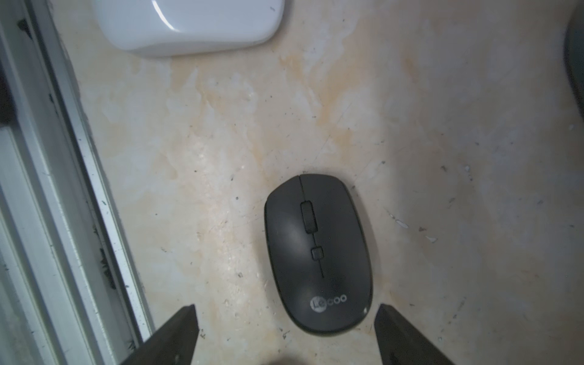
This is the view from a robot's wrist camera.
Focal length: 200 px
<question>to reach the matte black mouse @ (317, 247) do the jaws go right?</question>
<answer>yes</answer>
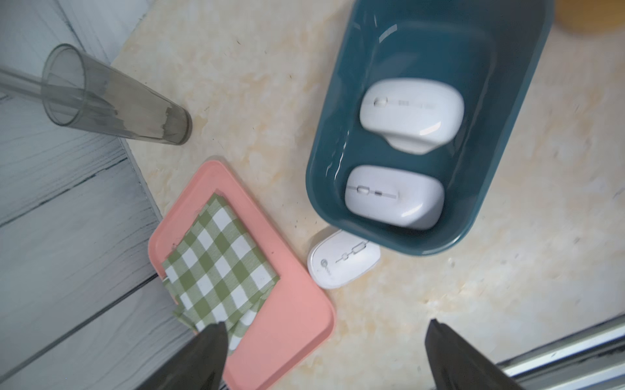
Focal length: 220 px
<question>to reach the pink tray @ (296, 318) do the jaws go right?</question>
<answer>no</answer>
